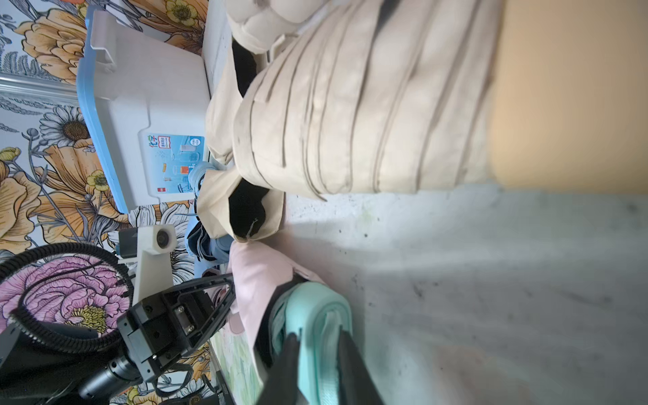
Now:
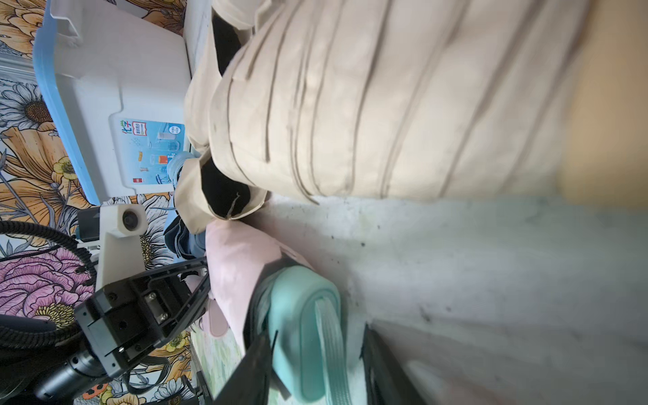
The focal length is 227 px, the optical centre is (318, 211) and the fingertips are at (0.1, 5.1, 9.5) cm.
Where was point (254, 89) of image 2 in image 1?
[273, 109]
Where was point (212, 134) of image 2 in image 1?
[236, 146]
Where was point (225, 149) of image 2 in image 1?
[247, 157]
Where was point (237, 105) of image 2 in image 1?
[258, 121]
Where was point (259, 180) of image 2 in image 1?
[277, 182]
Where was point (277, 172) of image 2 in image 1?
[292, 175]
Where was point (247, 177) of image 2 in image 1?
[266, 181]
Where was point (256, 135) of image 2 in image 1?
[274, 146]
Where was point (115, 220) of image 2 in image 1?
[151, 240]
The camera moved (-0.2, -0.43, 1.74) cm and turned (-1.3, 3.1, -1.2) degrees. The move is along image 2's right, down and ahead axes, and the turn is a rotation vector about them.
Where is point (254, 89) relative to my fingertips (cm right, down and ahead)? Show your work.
Match in image 1: (273, 109)
Lens distortion: small, but non-square pixels can throw off triangulation
Depth: about 7.8 cm
Right of the camera: about -2.2 cm
Down from the camera: about -3.9 cm
From the fingertips = (right, down, depth) - fingertips = (-2.2, -3.9, 7.8) - (0.1, 5.1, 9.5) = (-2.3, -9.0, -1.7) cm
Is that point where the fingertips would close? no
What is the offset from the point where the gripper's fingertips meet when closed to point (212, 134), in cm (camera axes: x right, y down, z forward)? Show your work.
Match in image 1: (236, 146)
Lens distortion: small
Without the rotation = (236, 146) rotated by (1.3, -3.1, 1.2) degrees = (223, 137)
Shift in x = 223 - 212 = 11 px
Pixels from centre = 223 - 318 = -95 px
Depth = (focal length * move right - pixels from centre * move ahead) / shift = (227 * (-0.2) - (-95) * 1.74) / 11 = (-45.4 - (-165.3)) / 11 = 119.9 / 11 = 10.9 cm
Right of the camera: about -5.1 cm
Down from the camera: about -3.4 cm
From the fingertips = (right, down, depth) - fingertips = (-5.1, -3.4, 10.9) - (0.1, 5.1, 9.5) = (-5.2, -8.5, 1.4) cm
Is that point where the fingertips would close? no
